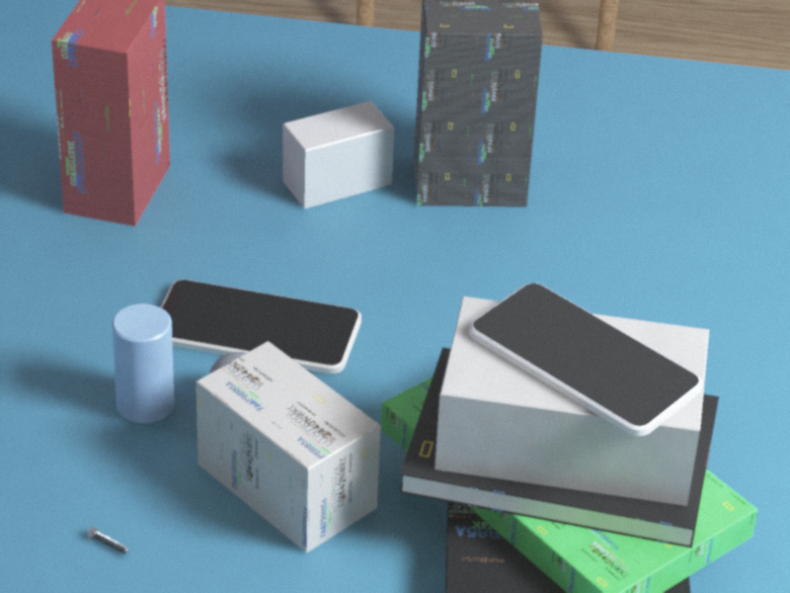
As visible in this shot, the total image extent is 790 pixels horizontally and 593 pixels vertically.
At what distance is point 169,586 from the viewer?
58.26 inches

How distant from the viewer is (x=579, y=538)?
57.14 inches

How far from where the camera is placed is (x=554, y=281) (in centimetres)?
175.0

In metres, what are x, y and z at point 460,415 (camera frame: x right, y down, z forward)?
(0.043, 0.078, 1.436)

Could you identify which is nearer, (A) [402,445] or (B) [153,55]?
(A) [402,445]

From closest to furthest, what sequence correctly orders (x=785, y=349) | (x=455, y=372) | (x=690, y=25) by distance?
(x=455, y=372) → (x=785, y=349) → (x=690, y=25)

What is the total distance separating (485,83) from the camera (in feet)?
5.72

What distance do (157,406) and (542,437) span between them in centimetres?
31.2

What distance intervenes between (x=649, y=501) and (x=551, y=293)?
0.16 meters

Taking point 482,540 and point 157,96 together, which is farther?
point 157,96

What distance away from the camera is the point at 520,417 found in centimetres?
142.9

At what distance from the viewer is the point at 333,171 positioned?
180.1 centimetres

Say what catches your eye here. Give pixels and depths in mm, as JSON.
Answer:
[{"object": "phone", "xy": [586, 359], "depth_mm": 1447}, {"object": "bolt", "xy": [107, 540], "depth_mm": 1503}]

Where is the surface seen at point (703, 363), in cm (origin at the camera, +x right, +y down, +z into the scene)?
(20.5, 4.4, 146.1)

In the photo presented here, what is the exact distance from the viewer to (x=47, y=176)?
183.3 centimetres

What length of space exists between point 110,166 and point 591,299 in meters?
0.40

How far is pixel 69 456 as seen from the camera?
5.164ft

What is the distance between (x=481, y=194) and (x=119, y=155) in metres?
0.30
